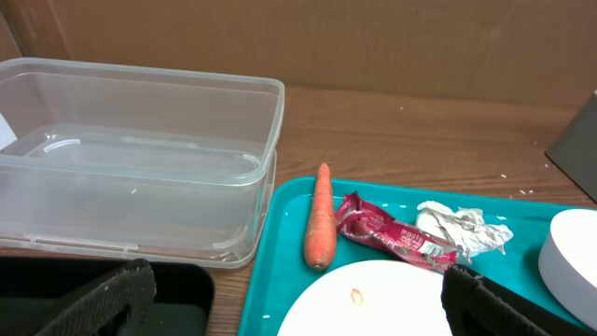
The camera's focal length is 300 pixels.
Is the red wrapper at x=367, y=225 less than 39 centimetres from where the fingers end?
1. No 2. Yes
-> 2
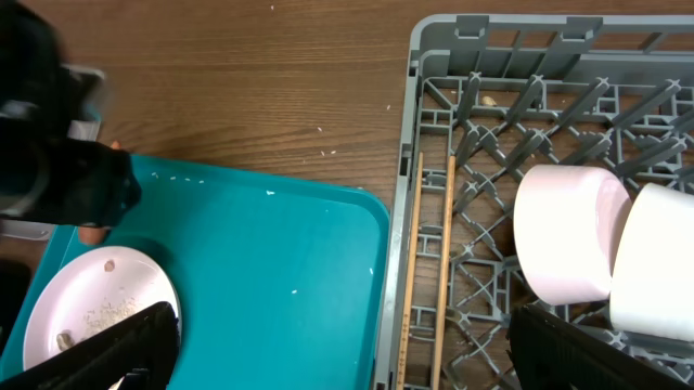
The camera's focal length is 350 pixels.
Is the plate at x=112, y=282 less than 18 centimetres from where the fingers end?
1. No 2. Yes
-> 1
